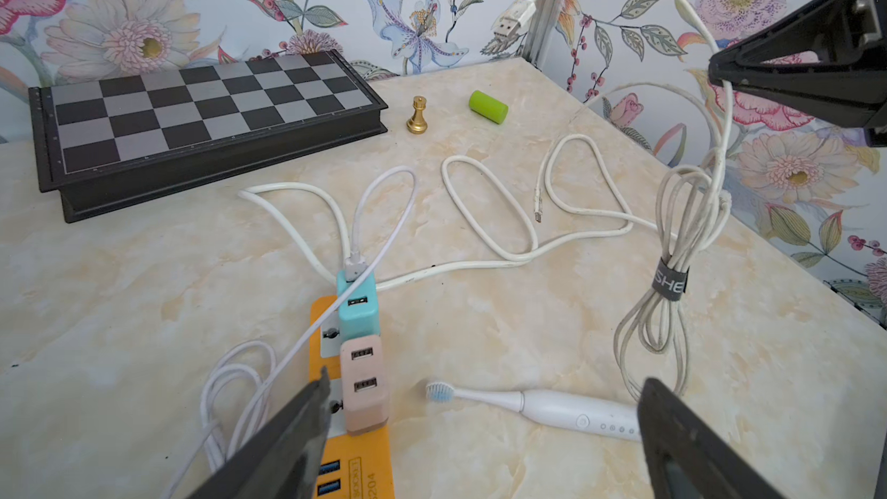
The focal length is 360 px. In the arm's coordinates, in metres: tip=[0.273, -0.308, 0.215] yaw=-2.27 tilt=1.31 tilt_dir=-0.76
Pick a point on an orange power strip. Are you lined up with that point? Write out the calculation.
Orange power strip: at (362, 484)
Spot straight below the gripper: below the picture
Error right in the picture ≈ -0.038 m
Error up in the picture ≈ 0.014 m
Picture right, in the arm's axes = (cos(yaw), sin(yaw)) = (cos(-2.27), sin(-2.27)) = (-0.644, -0.765)
Picture up, in the arm's axes = (-sin(yaw), cos(yaw)) = (0.765, -0.644)
Move = error right * picture right + error up * picture up = -0.038 * (-0.644, -0.765) + 0.014 * (0.765, -0.644) = (0.035, 0.020) m
Target = tip + move = (0.273, -0.308) + (0.035, 0.020) = (0.308, -0.288) m
Distance to move = sqrt(0.035^2 + 0.020^2) = 0.040 m
Lined up (within 0.02 m)? 0.040 >= 0.02, so no
